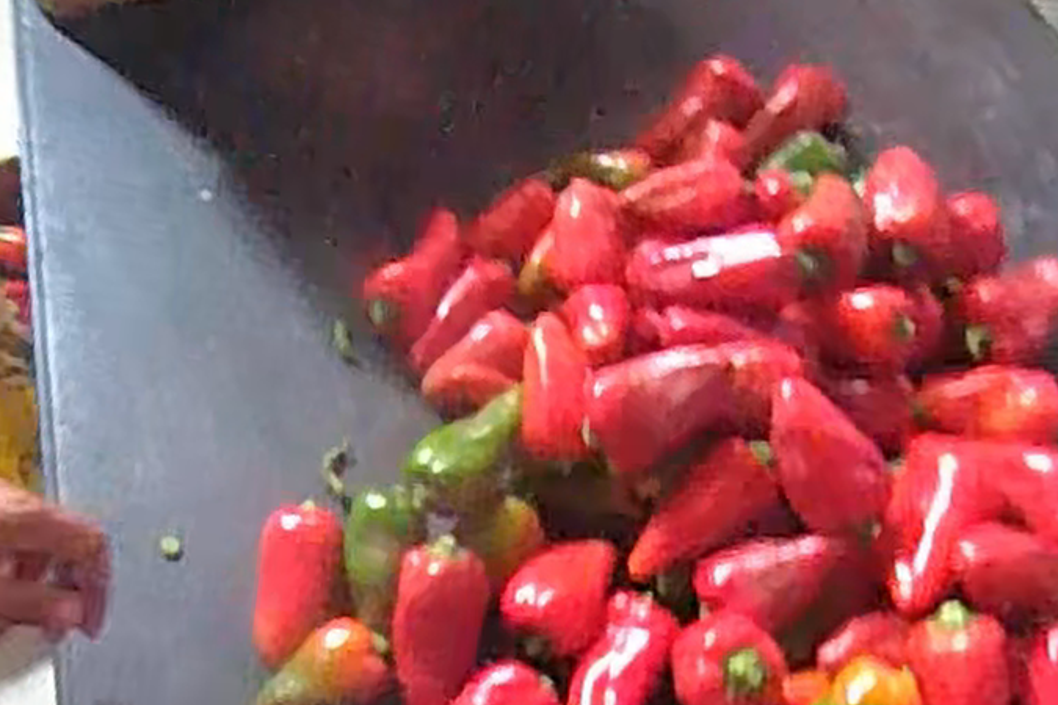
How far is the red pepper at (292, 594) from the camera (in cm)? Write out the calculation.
Edge pixels: (288, 503), (276, 666)
True size: about 8.5 cm
Size in the image = sqrt((288 - 276)^2 + (666 - 503)^2) = 163 px
Focal length: about 1240 px
Depth = focal length * true size / size in the image = 1240 * 8.5 / 163 = 64.7 cm
